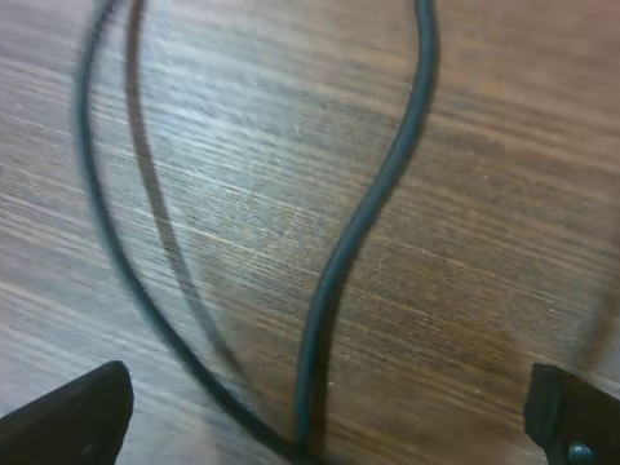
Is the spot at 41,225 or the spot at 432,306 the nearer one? The spot at 432,306
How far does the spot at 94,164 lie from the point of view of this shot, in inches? Around 5.0 inches
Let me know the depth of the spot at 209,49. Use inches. Around 4.7 inches
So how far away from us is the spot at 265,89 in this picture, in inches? Around 4.5 inches
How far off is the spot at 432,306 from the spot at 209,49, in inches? Around 3.6 inches
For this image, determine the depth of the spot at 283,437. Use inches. Around 4.4 inches
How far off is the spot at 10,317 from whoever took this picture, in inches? Around 5.2 inches
